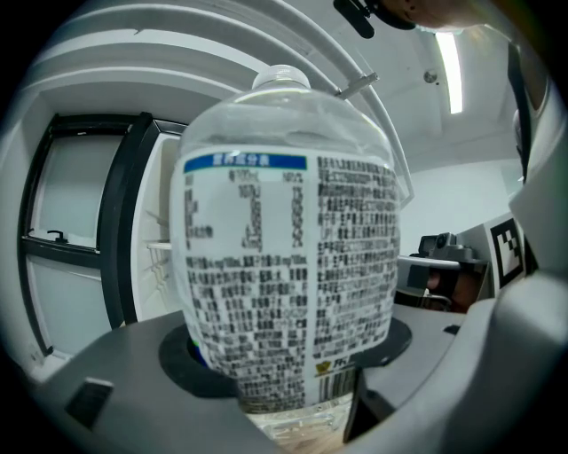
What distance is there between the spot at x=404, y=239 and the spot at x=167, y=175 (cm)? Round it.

306 centimetres.

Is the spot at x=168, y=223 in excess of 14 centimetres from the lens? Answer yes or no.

Yes.

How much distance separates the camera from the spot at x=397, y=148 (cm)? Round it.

98 centimetres.

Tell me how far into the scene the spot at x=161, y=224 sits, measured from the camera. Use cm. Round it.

19 centimetres.

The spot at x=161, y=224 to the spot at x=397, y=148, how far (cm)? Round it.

174 centimetres.

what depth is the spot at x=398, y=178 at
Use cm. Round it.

159 centimetres.

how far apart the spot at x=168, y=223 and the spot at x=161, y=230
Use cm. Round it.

5 centimetres.

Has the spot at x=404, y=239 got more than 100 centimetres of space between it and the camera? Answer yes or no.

Yes.

